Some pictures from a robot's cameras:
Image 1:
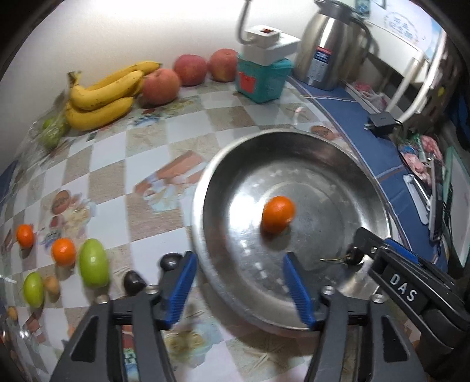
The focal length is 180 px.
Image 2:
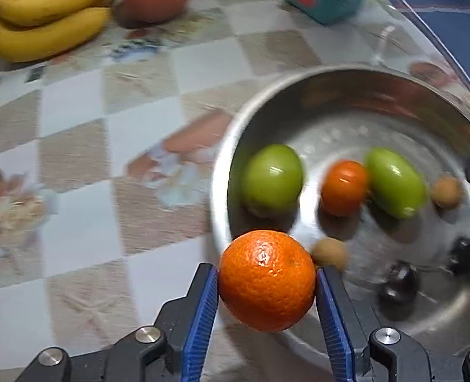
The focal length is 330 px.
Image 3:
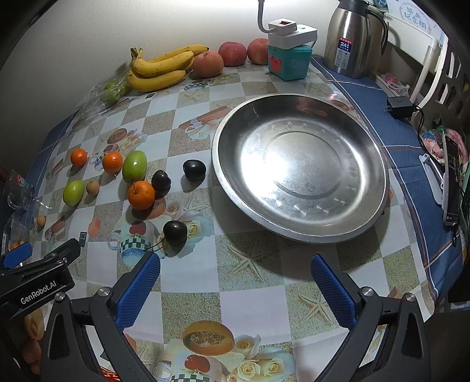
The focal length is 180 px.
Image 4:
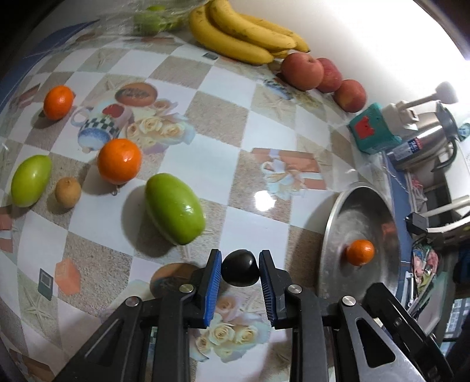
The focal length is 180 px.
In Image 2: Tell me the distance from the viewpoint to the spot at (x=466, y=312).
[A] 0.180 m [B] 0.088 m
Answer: A
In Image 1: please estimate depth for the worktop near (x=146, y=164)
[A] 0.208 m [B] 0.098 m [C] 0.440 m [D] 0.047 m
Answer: A
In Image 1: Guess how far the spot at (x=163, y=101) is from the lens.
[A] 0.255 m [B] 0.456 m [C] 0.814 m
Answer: A
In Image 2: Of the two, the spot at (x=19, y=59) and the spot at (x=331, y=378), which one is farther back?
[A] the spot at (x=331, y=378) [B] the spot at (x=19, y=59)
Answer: B
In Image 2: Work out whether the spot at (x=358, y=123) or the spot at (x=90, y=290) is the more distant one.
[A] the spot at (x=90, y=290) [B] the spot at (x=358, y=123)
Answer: B
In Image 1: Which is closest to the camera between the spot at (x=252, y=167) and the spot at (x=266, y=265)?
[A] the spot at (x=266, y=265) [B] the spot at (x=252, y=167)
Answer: A
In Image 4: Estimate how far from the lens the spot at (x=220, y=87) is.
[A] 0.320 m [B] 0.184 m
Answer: B
